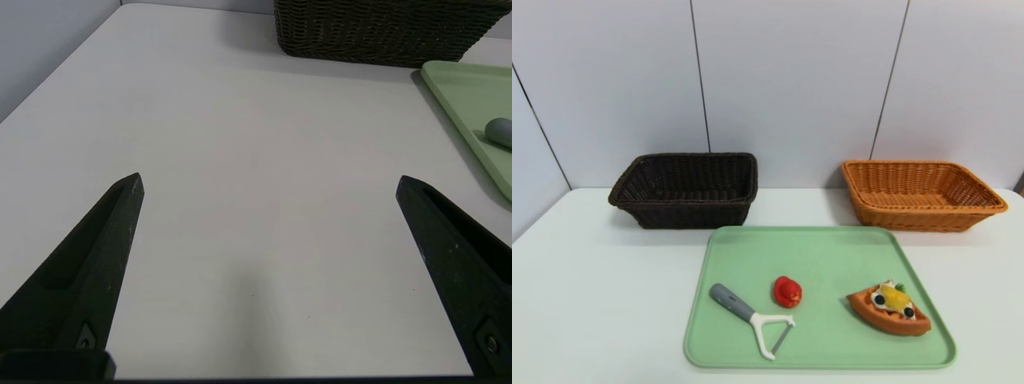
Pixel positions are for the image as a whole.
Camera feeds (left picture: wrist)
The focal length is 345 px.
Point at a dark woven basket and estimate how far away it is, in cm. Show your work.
Pixel: (384, 32)
Endpoints: (277, 33), (484, 33)
Span in the image = 484 - 277 = 207 px
Actual span ≈ 24.2 cm
Depth = focal length · actual span / span in the image = 345 · 24.2 / 207 = 40.3 cm
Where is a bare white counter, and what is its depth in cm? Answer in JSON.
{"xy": [235, 161], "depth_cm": 28.2}
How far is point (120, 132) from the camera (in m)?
0.299
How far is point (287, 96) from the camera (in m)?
0.365
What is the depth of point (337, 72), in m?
0.417
